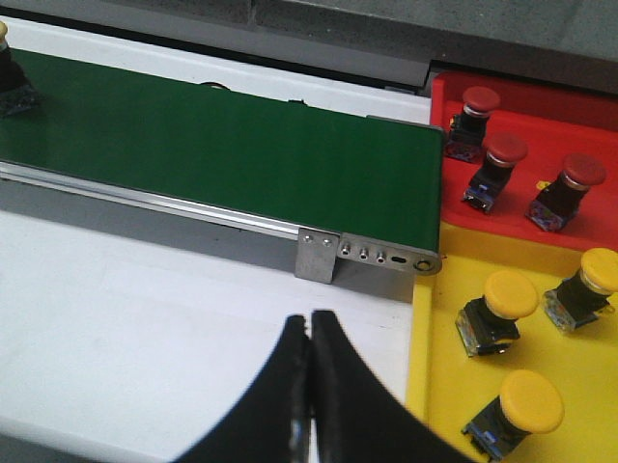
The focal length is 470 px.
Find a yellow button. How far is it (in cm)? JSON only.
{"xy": [531, 400], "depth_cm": 28.8}
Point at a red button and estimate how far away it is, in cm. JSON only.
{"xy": [586, 171], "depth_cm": 41.9}
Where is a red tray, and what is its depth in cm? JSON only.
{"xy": [558, 121], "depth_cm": 59.0}
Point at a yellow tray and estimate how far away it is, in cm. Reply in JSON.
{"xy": [451, 385], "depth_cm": 36.8}
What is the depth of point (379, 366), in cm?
37.6
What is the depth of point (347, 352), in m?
0.091
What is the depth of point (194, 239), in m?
0.444
